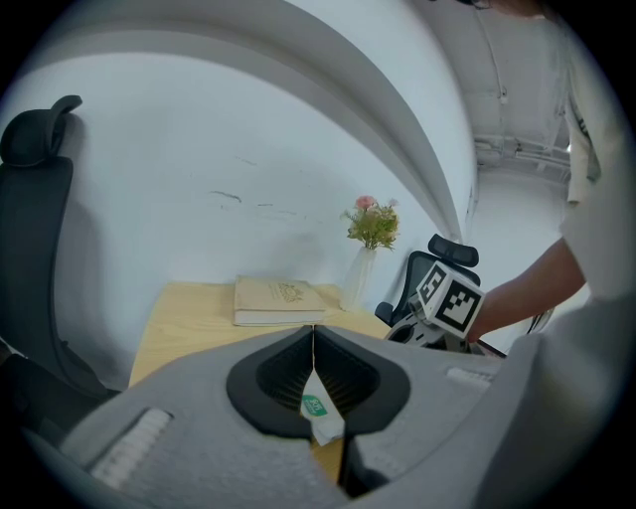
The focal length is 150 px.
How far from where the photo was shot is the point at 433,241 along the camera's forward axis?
869 millimetres

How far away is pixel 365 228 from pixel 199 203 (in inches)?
17.03

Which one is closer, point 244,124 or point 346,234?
point 244,124

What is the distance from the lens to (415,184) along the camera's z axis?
80.5cm

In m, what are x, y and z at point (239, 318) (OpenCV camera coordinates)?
(-0.162, 0.136, 0.277)

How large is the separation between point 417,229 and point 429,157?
0.539m

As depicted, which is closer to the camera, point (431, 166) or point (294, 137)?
point (294, 137)

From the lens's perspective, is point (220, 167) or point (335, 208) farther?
point (335, 208)

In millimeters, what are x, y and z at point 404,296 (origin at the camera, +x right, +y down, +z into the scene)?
(595, 300, 922)

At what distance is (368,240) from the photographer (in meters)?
0.416

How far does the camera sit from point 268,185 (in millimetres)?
385

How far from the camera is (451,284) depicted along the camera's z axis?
0.144m

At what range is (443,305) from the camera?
144mm

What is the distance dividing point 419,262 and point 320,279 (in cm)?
78.6

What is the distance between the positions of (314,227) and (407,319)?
0.387 m

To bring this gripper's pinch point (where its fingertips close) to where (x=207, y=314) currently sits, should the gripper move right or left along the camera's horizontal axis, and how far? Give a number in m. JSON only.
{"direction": "left", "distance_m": 0.251}

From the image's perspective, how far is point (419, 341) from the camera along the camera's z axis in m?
0.168

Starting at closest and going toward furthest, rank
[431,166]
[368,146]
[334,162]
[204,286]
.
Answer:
[204,286]
[334,162]
[368,146]
[431,166]

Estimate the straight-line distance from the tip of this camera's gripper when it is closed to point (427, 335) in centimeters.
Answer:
16.3

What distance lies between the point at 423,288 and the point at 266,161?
458 millimetres

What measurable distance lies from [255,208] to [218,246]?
0.146 metres

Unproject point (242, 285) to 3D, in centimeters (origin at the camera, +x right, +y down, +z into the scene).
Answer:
(-18.8, 8.2, 34.9)

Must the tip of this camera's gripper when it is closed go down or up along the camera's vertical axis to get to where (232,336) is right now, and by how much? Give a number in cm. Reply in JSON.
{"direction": "down", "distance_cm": 11.0}

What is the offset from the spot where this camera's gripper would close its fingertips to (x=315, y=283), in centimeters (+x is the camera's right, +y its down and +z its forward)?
(-1.8, 7.0, 48.3)

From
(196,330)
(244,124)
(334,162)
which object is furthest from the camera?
(334,162)

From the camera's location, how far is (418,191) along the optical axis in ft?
2.791

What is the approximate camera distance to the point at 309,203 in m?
0.470
